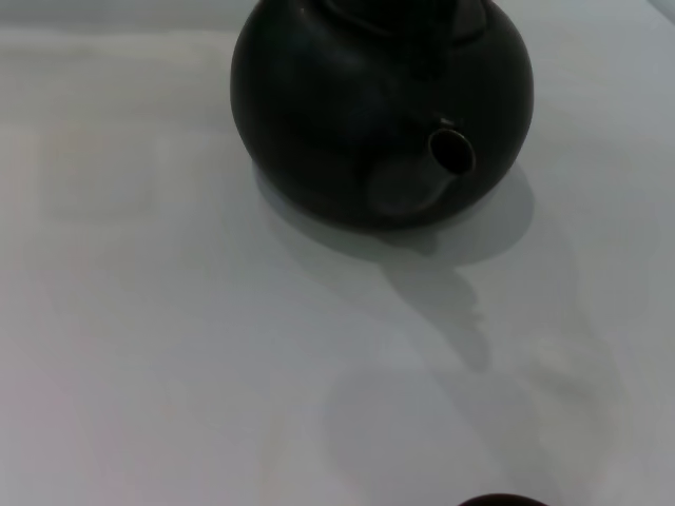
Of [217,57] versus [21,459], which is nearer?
[21,459]

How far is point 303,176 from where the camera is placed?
0.25 metres

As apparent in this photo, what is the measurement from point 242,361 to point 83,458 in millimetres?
59

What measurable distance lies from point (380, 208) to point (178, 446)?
109 millimetres

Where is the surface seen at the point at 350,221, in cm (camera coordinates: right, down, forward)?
(0.3, -1.4, 26.9)

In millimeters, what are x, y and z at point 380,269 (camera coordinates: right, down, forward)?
(15, 6, 272)

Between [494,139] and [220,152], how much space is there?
135mm

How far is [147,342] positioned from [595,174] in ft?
0.81

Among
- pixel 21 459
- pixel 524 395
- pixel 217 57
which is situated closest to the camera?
pixel 21 459

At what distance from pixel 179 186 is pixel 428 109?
12.4 cm

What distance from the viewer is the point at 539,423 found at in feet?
0.75

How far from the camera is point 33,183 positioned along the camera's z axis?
0.915ft

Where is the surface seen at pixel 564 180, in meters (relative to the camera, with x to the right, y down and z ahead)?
(0.115, -0.039, 0.336)

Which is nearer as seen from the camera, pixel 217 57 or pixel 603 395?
pixel 603 395

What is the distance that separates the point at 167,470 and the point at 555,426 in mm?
134

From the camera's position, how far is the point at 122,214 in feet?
0.90

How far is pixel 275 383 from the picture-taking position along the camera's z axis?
226mm

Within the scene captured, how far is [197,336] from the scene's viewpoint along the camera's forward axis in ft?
0.77

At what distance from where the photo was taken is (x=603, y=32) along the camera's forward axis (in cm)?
47.3

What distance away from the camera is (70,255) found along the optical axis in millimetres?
254

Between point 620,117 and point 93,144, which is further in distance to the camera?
point 620,117

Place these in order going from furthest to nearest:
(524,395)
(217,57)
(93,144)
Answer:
(217,57), (93,144), (524,395)

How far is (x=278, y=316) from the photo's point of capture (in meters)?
0.25
